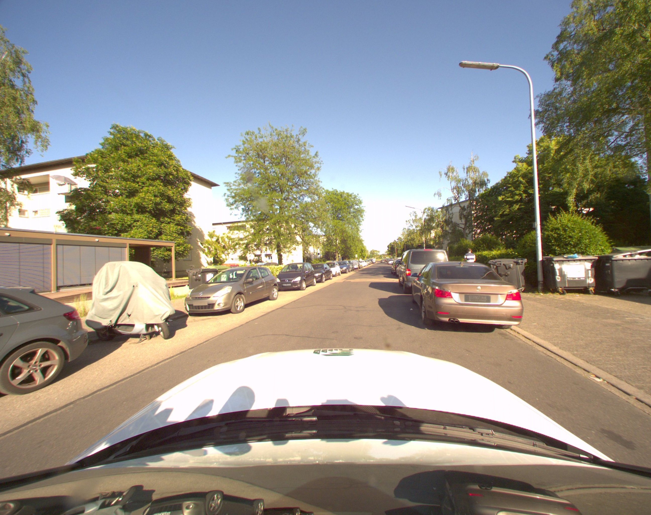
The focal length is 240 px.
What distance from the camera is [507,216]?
36609 mm

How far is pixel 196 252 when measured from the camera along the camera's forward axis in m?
31.8

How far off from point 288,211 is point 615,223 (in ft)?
142

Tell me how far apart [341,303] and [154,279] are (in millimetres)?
5461

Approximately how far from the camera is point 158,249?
812 inches

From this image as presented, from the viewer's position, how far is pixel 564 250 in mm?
8915

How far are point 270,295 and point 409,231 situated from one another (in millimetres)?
63862

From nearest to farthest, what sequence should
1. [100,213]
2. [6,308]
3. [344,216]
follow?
[6,308] < [100,213] < [344,216]

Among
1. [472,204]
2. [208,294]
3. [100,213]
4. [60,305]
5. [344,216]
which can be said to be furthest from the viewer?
[344,216]

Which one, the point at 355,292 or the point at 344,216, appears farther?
the point at 344,216

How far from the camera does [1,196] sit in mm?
13299

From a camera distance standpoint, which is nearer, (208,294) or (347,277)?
(208,294)

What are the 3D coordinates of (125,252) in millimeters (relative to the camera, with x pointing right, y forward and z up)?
(-11677, 13910, 186)

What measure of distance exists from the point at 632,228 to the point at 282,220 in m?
49.6

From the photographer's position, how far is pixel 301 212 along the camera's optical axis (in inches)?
1144

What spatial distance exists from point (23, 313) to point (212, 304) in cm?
434

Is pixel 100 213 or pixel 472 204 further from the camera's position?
pixel 472 204

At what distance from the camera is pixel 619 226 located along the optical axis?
104 ft

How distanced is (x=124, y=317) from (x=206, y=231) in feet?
104

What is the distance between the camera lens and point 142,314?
16.7ft

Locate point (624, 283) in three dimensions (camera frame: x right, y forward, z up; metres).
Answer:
(9.19, 7.60, -0.83)

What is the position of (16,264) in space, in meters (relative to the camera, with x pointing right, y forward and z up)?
(-12.61, 9.79, -0.34)

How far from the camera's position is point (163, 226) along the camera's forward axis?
21.3m
